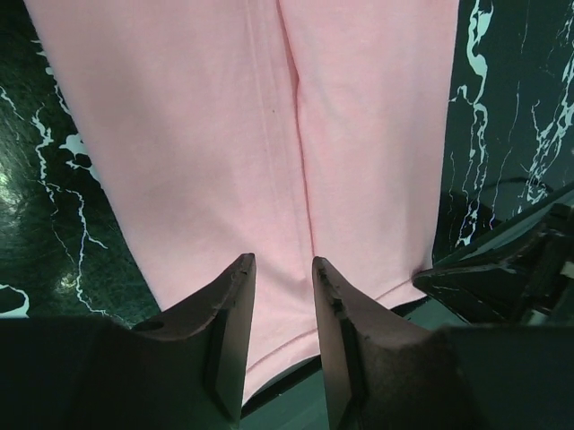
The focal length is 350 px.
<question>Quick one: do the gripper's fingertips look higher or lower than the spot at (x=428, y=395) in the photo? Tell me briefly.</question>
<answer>The gripper's fingertips are higher in the photo.</answer>
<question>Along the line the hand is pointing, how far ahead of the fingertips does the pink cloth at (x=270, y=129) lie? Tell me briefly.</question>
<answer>Still 0.075 m.</answer>
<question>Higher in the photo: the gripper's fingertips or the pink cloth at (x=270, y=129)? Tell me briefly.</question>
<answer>The pink cloth at (x=270, y=129) is higher in the photo.</answer>
